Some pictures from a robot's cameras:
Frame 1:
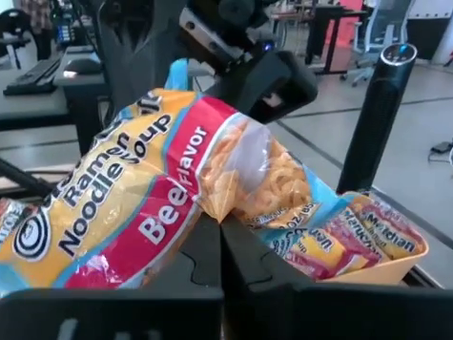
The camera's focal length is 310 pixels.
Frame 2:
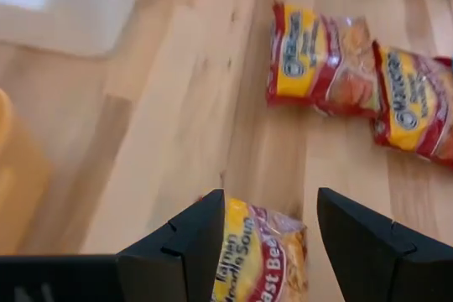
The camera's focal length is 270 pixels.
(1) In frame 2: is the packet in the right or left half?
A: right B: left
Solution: A
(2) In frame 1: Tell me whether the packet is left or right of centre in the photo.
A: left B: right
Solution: B
